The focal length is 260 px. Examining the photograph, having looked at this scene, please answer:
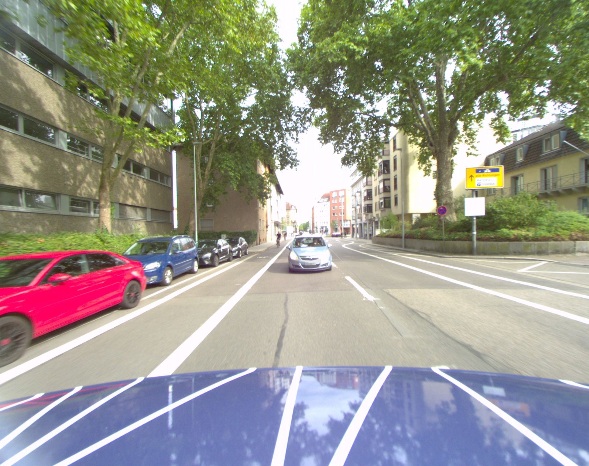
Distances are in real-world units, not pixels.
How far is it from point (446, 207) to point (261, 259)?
13.8 metres

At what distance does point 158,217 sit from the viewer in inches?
1030

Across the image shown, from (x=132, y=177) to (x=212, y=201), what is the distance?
33.1 ft

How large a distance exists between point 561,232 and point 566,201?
14.2 m

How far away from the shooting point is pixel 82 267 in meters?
5.05

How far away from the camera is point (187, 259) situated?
34.7ft

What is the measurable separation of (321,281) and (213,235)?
71.0 feet

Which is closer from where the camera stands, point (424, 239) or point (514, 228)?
point (514, 228)

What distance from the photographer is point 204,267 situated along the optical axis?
42.4 feet

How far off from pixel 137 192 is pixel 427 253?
23.6m

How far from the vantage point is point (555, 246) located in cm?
1274

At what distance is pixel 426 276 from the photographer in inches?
384

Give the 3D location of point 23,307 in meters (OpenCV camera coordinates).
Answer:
(-3.84, 1.06, 3.82)

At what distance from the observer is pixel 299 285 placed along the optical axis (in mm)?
8587

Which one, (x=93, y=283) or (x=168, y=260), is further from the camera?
(x=168, y=260)

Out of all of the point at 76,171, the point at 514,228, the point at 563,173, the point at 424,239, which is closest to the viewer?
the point at 514,228

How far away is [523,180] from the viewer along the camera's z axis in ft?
89.6

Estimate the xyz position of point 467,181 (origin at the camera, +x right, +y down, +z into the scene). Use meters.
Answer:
(9.69, -2.86, 14.59)

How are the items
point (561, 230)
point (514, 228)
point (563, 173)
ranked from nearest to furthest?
1. point (561, 230)
2. point (514, 228)
3. point (563, 173)

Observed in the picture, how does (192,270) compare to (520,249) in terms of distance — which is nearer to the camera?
(192,270)

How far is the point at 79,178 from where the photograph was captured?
16787 millimetres

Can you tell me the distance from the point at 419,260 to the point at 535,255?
5.39 metres

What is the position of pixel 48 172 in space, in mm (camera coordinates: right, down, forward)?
(-13427, -3300, 14755)
